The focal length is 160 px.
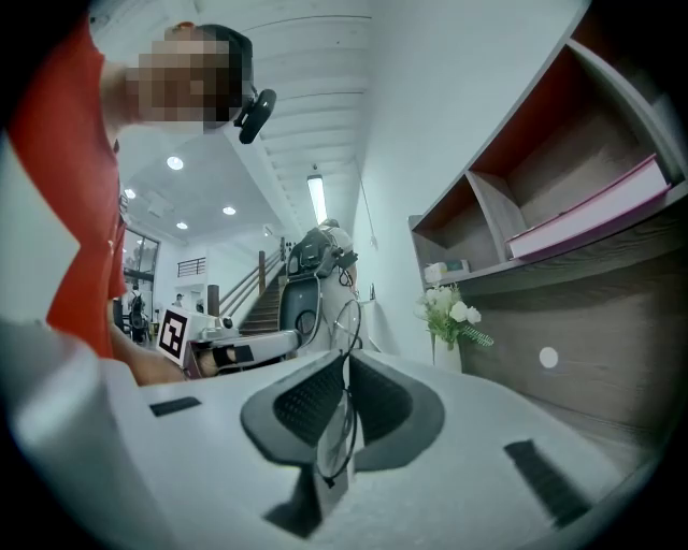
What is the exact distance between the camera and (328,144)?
172.4 cm

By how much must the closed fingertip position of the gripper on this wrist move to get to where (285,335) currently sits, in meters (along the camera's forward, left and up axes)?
(0.069, 0.062, -0.023)

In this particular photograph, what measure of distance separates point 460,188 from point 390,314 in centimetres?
121.9

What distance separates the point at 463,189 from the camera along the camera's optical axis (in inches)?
12.69

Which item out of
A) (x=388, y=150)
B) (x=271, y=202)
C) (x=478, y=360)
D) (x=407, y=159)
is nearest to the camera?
(x=478, y=360)

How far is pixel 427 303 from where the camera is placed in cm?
38.3

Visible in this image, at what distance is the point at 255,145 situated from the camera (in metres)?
1.391

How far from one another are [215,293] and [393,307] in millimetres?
2956

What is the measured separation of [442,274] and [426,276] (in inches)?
3.30

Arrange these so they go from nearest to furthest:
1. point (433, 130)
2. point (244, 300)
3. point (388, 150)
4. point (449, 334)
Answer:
1. point (449, 334)
2. point (433, 130)
3. point (388, 150)
4. point (244, 300)

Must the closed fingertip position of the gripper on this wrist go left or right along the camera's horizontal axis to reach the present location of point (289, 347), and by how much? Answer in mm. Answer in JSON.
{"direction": "left", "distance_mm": 57}

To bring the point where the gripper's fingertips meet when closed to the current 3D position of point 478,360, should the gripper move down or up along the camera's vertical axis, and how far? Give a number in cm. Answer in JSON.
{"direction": "down", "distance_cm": 23.9}

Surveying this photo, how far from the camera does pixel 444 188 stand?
0.515 metres

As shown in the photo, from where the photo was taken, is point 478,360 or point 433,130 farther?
point 433,130

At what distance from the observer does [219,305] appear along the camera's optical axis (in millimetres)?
2539

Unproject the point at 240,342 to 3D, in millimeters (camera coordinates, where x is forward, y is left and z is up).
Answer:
(154, 117, -80)

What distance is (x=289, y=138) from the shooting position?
5.037 ft

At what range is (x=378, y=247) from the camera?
1.528m

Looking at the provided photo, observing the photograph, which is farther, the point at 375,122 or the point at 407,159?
the point at 375,122

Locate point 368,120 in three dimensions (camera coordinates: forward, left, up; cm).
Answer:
(116.2, -21.4, 138.4)

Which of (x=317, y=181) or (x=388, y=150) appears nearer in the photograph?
(x=388, y=150)

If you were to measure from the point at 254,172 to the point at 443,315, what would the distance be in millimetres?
2395

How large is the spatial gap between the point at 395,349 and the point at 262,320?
2.884m

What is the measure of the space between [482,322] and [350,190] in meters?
2.701

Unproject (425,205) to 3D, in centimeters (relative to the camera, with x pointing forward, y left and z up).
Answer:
(67.3, -37.0, 30.2)

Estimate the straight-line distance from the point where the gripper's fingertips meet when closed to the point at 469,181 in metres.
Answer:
0.393

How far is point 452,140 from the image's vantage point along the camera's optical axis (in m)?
0.402
